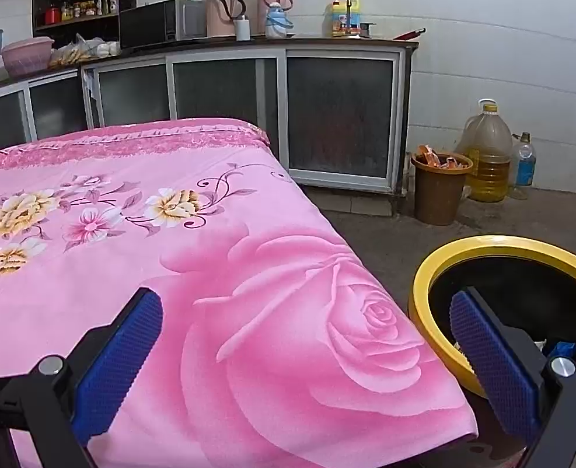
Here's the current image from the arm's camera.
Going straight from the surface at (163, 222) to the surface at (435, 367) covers thirty-three centimetres.
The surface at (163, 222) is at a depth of forty-one centimetres.
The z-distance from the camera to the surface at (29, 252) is thirty-three centimetres.
